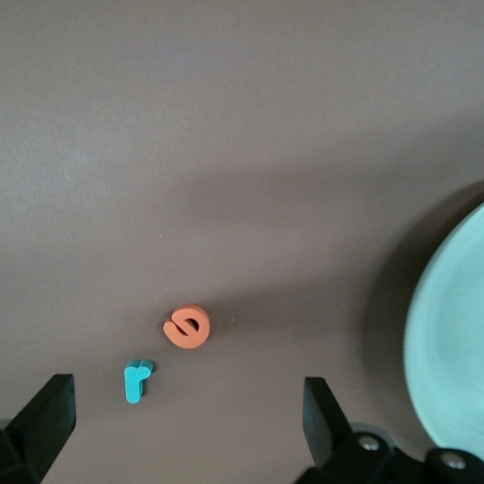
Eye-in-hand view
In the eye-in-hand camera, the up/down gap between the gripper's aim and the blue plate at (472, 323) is 0.004m up.
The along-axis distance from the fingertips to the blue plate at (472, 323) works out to 0.066m.
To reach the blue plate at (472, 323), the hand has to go right.
